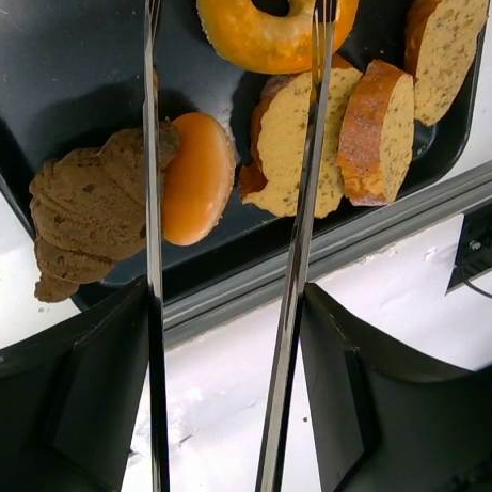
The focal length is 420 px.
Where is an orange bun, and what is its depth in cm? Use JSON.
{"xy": [201, 174], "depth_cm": 24.0}
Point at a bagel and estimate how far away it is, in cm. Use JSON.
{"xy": [257, 41], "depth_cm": 22.5}
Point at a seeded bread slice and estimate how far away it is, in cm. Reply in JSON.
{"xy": [445, 22], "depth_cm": 26.4}
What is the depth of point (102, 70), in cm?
23.4
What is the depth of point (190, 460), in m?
0.479
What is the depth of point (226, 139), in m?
0.246
